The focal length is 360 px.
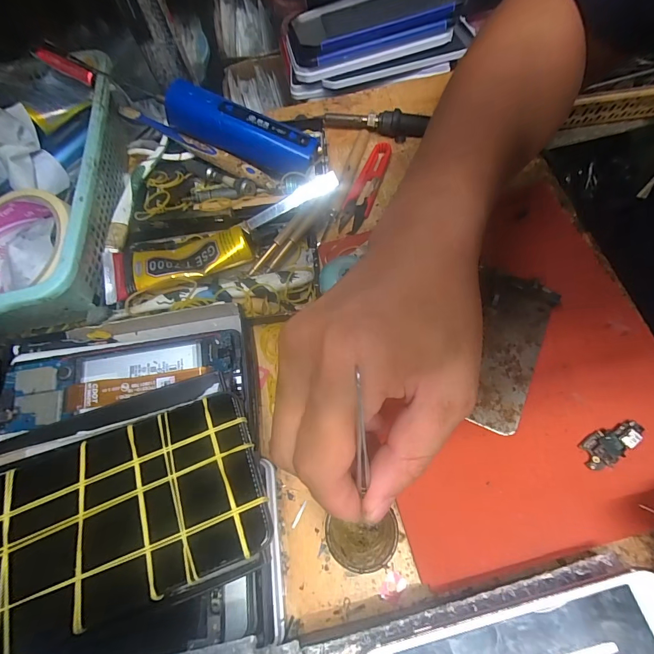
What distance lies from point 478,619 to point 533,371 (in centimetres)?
14.9

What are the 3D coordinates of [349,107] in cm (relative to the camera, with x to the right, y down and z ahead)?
(2.4, -23.0, 37.6)

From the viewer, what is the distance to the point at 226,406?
0.18m

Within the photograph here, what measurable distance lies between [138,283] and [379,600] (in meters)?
0.27

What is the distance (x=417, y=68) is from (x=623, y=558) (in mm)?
457

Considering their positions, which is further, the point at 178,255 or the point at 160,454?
the point at 178,255

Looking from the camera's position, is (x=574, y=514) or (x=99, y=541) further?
(x=574, y=514)

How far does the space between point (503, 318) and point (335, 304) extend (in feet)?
0.56

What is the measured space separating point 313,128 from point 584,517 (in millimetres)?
383

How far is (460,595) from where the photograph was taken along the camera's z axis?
0.21 m

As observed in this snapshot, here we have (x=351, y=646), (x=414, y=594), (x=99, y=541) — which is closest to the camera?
(x=99, y=541)

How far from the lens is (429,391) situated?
0.15 meters

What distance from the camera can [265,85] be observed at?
53.2 cm

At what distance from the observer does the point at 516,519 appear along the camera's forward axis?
0.703 ft

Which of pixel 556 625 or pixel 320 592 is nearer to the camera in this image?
pixel 556 625

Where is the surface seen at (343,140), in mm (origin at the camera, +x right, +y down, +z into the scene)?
(17, -187, 358)

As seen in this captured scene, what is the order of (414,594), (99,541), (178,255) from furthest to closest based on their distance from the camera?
1. (178,255)
2. (414,594)
3. (99,541)

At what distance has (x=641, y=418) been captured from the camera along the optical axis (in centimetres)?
22.7

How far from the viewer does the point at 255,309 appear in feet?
0.92

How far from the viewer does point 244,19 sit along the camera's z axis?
606mm

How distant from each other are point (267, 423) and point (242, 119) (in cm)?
25.2

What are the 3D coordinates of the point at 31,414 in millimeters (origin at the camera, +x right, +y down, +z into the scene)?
(-191, 57, 232)

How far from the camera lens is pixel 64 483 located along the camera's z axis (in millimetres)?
167
